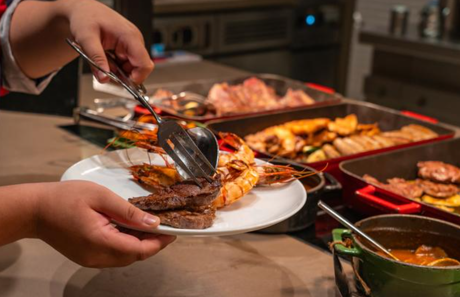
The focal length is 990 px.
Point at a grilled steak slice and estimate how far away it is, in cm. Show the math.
Location: (180, 195)
Endpoints: (130, 202), (220, 188)
Size in the image = sqrt((220 - 130)**2 + (202 - 188)**2) = 91 px
Real size ~ 9.4 cm
Depth = focal length * real size / size in the image = 990 * 9.4 / 91 = 102.3 cm
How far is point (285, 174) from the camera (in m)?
1.125
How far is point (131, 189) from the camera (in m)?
1.106
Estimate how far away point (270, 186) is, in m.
1.128
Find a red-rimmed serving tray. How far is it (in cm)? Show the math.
Location: (333, 112)
Endpoints: (209, 126), (454, 127)
Size in the image = sqrt((454 - 209)**2 + (127 - 126)**2) = 245 px
Real size ~ 38.8 cm
Depth = focal length * real size / size in the image = 990 * 38.8 / 245 = 156.8 cm
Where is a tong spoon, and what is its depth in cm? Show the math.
Location: (166, 128)
Endpoints: (67, 38), (210, 181)
Size in the image = sqrt((210 - 67)**2 + (181 - 38)**2) = 202 px
Real size ~ 22.1 cm
Depth = focal length * real size / size in the image = 990 * 22.1 / 202 = 108.3 cm
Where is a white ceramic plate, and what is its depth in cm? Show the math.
Location: (226, 218)
Endpoints: (68, 169), (292, 214)
Size in the image = sqrt((292 - 68)**2 + (214 - 169)**2) = 228 px
Real size ~ 25.5 cm
Depth = focal length * real size / size in the image = 990 * 25.5 / 228 = 110.7 cm
